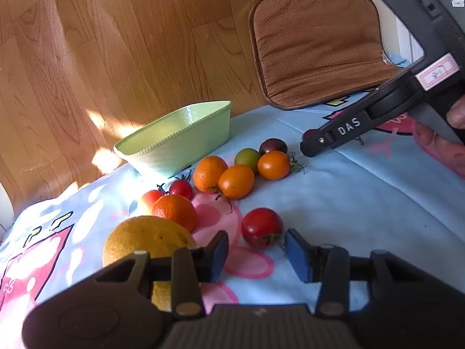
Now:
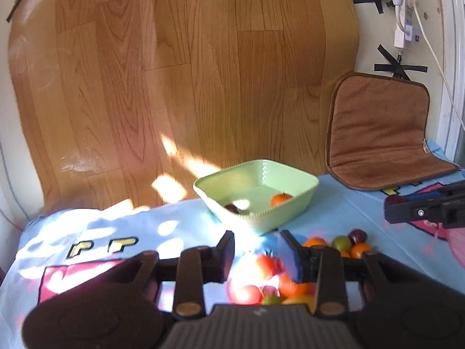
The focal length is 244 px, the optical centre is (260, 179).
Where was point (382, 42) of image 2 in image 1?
out of view
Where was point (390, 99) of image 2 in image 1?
[322, 12]
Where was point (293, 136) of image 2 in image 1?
[218, 75]
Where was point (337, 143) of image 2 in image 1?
[271, 70]
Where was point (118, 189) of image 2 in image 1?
[65, 174]
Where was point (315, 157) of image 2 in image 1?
[251, 92]
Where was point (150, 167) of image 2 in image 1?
[87, 145]
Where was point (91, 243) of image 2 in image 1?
[40, 228]
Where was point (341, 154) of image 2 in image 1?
[279, 82]
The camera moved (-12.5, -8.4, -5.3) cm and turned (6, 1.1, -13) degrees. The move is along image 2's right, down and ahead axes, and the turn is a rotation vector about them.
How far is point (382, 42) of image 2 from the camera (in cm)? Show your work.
Match in image 1: out of view, so can't triangulate
Estimated depth ≈ 48.7 cm
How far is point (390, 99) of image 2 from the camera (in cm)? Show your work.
Match in image 1: (322, 12)
Lens distortion: too large to triangulate
Estimated depth ≈ 53.8 cm
